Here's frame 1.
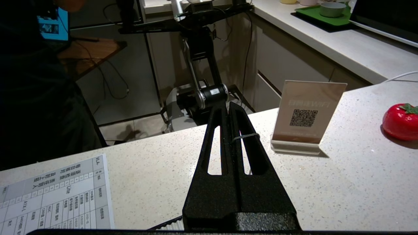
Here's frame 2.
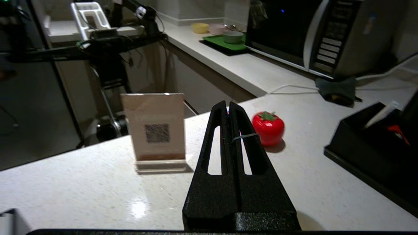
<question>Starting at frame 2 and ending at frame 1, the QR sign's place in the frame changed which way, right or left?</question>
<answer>right</answer>
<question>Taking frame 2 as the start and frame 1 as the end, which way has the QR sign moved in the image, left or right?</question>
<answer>right</answer>
